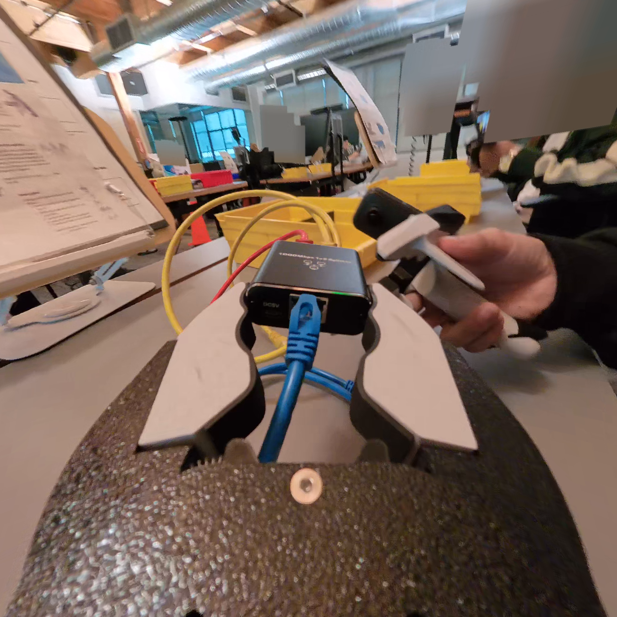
The z-distance from the camera to point (403, 266) is 23 centimeters.
In this photo, of point (548, 425) and point (605, 514), the more distant one is point (548, 425).
Going straight from point (605, 514) to point (253, 180) covers 435 centimeters.
Relative to the camera, point (253, 180) sits at a depth of 387 centimeters.
For point (604, 276) versus point (1, 189), closer to the camera is point (604, 276).
In the real scene, point (403, 266) and point (548, 425) are separated by 16 centimeters, point to point.
The depth of point (106, 424) is 6 centimeters.
Point (106, 424) lies at a distance from point (604, 276) of about 32 centimeters.
